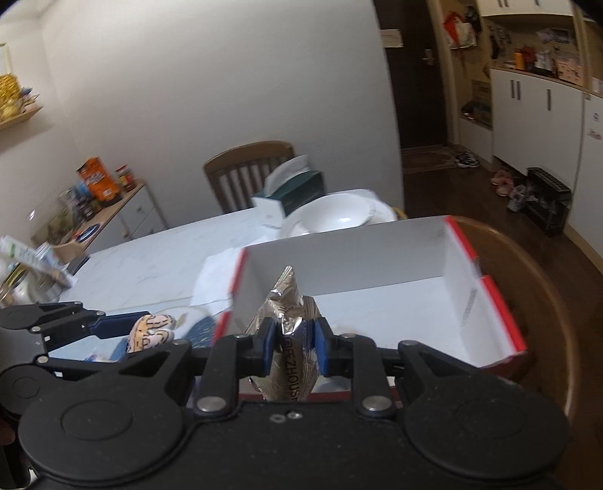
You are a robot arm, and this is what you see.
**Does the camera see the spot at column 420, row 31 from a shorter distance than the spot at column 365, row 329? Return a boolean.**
False

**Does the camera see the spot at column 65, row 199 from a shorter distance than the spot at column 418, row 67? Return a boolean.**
True

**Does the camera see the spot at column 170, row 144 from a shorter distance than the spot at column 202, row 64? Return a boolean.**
False

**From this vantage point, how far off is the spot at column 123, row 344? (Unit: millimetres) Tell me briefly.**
Roughly 433 millimeters.

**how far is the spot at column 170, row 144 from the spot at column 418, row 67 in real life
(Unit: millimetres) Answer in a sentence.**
I get 2495 millimeters.

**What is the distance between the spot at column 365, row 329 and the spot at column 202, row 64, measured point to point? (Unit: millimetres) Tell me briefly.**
About 1226 millimeters apart.

